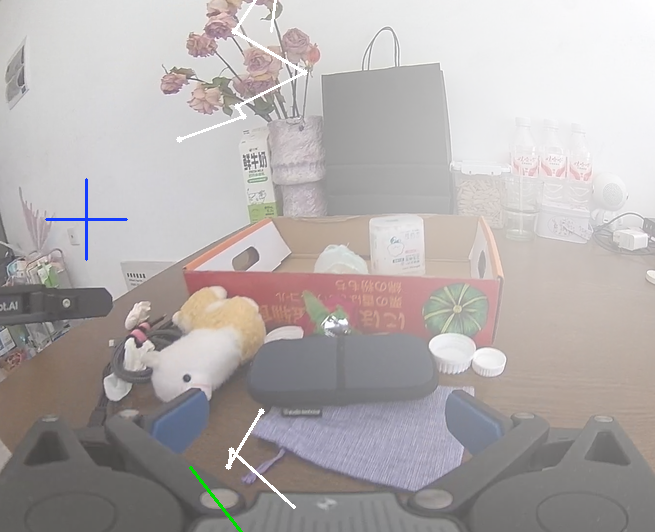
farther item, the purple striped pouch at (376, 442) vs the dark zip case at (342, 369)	the dark zip case
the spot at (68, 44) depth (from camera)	41 inches
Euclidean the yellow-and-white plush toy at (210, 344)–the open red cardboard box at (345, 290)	5 inches
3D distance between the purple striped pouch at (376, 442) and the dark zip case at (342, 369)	2 inches
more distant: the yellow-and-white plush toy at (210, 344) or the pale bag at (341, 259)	the pale bag
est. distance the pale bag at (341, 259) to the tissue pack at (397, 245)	3 inches
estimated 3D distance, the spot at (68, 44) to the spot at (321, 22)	47 inches
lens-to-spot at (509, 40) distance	23 inches
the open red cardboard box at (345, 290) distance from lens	13 inches
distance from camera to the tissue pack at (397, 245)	17 inches
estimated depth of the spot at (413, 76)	24 inches
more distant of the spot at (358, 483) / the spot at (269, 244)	the spot at (269, 244)
